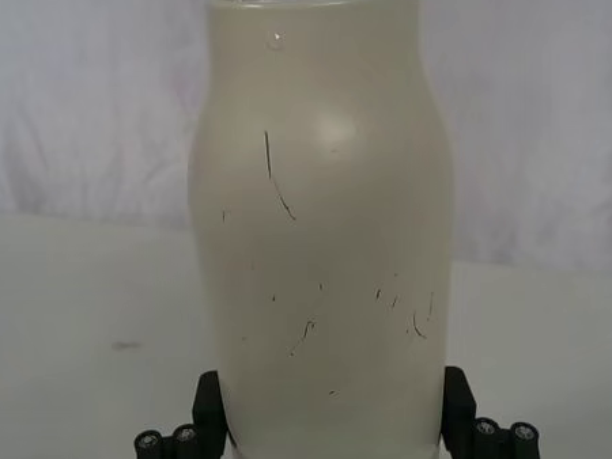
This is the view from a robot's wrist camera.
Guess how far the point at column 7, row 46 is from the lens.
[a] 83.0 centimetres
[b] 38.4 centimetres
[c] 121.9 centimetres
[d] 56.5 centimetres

d

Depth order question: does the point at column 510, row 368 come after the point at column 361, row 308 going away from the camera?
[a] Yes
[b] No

a

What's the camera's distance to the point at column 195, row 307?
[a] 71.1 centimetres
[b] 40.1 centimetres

b

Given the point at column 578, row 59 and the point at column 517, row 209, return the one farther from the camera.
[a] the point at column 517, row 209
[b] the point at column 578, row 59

a

